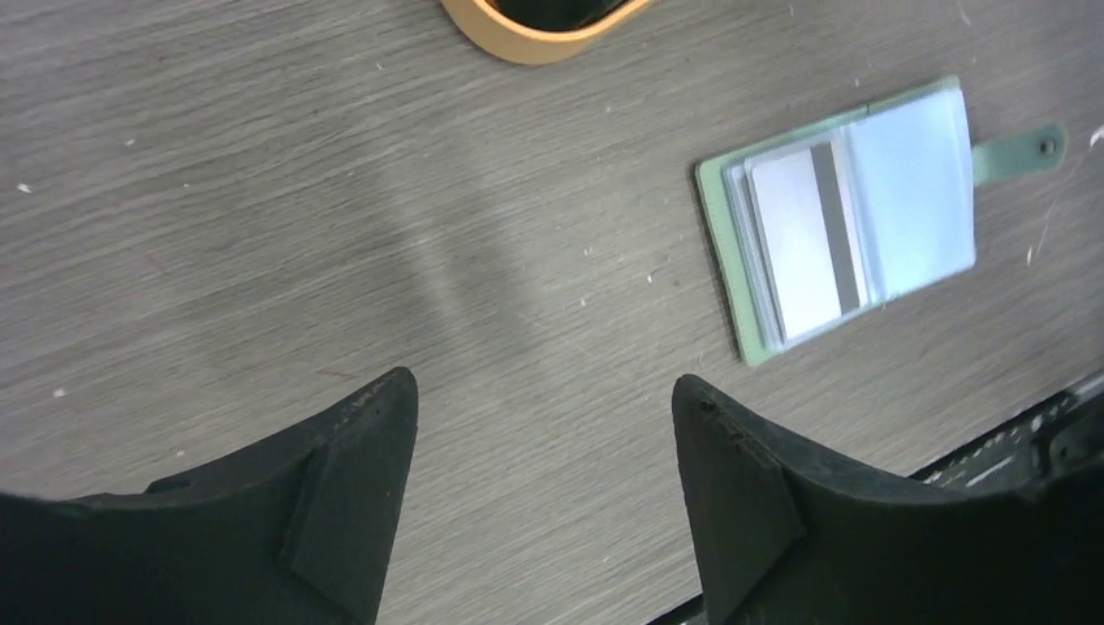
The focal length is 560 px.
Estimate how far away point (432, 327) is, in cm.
23.9
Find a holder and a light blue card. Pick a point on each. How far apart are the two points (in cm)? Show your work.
Holder: at (732, 280), depth ≈ 27.0 cm
Light blue card: at (911, 189), depth ≈ 28.3 cm
Difference across the image ≈ 10.7 cm
Depth difference = 28.3 − 27.0 = 1.3 cm
Distance = √(difference across the image² + depth difference²) = √(10.7² + 1.3²) = 10.8 cm
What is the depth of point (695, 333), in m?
0.276
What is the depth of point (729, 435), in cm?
10.0
